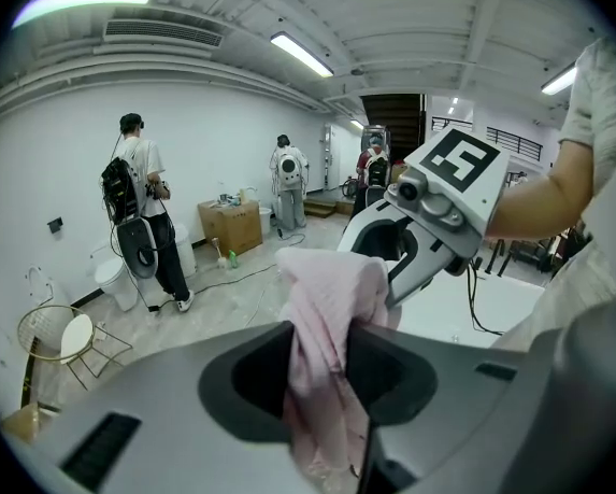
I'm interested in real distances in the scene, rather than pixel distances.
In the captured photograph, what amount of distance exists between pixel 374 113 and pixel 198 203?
4276mm

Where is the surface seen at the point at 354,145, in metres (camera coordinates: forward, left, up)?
(5.812, -1.864, 4.131)

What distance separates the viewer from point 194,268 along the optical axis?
5.815 ft

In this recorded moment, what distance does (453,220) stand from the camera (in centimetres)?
10.5

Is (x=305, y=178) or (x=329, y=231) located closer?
(x=305, y=178)

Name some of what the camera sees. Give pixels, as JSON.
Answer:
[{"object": "cloth", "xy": [328, 302]}]

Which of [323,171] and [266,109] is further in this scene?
[323,171]

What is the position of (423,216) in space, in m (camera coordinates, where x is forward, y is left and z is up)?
(0.127, -0.104, 0.027)

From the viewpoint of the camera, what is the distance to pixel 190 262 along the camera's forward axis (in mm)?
1701

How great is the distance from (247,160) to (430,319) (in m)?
3.41

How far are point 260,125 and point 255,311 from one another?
3191mm

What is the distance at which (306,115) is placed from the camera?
3.46m

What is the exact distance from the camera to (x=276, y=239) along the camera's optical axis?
8.495 feet

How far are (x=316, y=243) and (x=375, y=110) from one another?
3.56m

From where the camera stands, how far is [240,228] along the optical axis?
6.713ft

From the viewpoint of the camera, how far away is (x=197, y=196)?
217.1 centimetres

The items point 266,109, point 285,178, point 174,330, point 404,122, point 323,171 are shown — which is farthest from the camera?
point 323,171

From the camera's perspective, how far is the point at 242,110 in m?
2.21
